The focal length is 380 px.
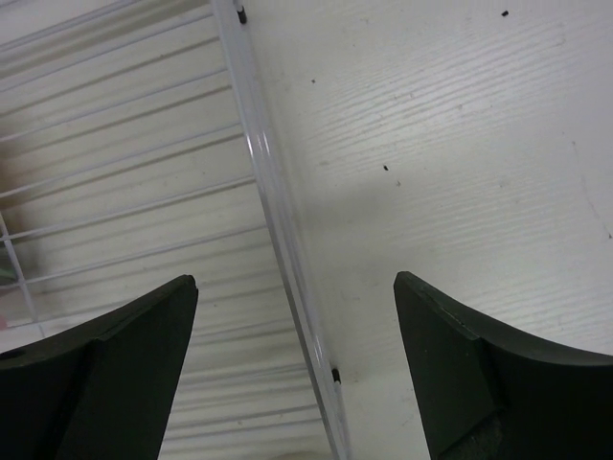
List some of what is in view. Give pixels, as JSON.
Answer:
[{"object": "clear side wall", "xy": [273, 211]}]

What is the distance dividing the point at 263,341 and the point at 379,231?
0.357 ft

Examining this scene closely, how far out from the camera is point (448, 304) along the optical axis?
106 mm

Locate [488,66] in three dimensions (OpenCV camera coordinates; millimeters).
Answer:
(100, -93, 210)

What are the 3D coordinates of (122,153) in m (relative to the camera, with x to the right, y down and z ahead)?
(-0.124, -0.052, 0.250)

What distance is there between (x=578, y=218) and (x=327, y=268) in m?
0.150

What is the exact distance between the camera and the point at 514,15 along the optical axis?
203 millimetres

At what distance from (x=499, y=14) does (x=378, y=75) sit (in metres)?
0.071

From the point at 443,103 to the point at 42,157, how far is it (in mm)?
265

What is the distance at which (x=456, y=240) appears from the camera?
229mm

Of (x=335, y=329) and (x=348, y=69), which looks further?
(x=335, y=329)

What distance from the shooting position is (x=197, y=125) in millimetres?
239

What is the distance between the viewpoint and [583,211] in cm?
21.6

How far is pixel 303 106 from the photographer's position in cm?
22.8

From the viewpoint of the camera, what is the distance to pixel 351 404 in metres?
0.258

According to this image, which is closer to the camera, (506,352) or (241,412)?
(506,352)

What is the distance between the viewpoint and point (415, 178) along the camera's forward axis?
0.741 ft

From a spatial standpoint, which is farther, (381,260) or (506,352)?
(381,260)
